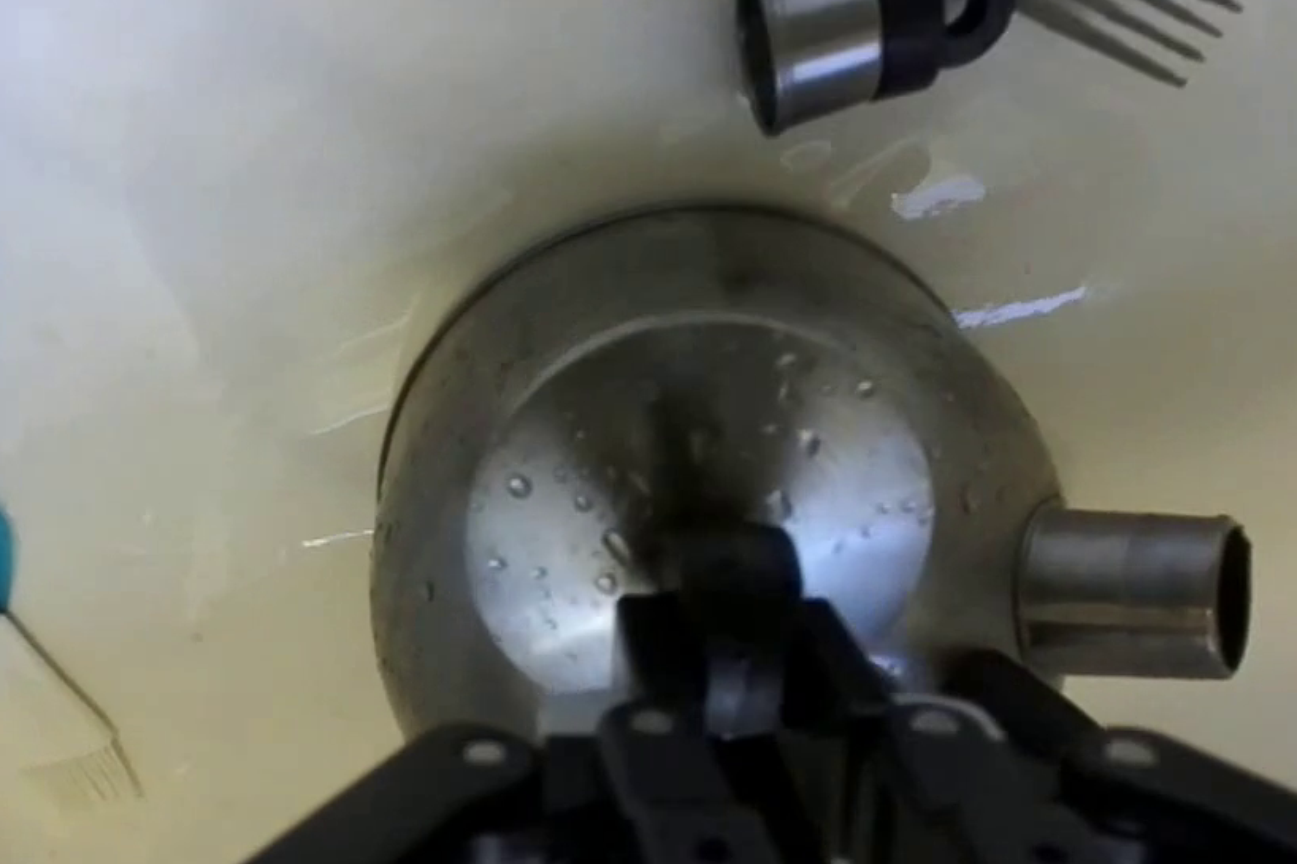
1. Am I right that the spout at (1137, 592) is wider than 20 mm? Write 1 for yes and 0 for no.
1
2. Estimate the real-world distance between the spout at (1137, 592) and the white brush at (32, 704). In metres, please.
roughly 0.340 m
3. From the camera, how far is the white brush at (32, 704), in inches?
Estimated at 15.8 in.
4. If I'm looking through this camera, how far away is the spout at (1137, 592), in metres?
Somewhere near 0.213 m.
